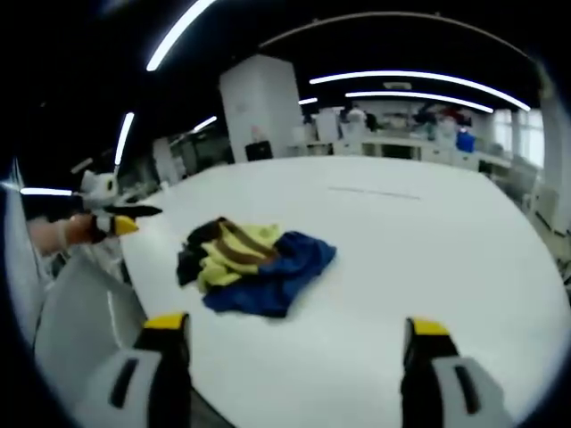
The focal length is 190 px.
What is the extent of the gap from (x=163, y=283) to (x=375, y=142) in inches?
103.42

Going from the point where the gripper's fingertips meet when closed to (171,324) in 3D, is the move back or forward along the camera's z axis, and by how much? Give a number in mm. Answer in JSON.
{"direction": "back", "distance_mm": 48}

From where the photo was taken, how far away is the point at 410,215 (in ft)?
1.19

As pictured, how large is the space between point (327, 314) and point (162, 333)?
0.581ft

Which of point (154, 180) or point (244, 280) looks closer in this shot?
point (244, 280)

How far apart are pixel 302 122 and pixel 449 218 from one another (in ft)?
11.52

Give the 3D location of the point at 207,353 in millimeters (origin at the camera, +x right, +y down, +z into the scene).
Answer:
(-101, 143, 168)

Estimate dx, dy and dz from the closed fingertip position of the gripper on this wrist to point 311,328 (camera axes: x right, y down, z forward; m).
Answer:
(0.009, 0.053, 0.062)

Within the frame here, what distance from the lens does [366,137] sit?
7.273 feet

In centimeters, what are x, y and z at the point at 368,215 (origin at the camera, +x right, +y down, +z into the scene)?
(16.5, -3.6, 39.3)

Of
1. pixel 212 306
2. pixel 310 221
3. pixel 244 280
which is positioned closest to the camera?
pixel 212 306

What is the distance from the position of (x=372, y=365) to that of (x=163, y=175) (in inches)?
245.28

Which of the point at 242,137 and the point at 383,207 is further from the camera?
the point at 242,137

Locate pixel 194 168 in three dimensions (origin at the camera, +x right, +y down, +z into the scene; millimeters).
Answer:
(-3087, -1965, 5056)

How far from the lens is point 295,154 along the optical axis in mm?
3002

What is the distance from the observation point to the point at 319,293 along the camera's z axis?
9.16 inches

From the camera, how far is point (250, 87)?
2.29 m

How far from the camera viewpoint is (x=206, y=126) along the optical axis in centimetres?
440.4

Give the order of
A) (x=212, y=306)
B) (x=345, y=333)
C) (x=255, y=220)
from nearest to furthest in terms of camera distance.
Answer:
(x=345, y=333) → (x=212, y=306) → (x=255, y=220)

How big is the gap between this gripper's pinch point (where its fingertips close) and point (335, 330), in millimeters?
83

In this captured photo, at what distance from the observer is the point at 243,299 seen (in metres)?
0.23

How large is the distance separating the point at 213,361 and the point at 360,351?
16.0cm

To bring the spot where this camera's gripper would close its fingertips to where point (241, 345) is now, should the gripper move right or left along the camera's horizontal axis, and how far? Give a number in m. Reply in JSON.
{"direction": "left", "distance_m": 0.070}

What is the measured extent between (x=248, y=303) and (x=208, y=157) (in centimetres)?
577.2

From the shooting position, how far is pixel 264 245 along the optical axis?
29.1 centimetres

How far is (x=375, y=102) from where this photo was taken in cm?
469.3
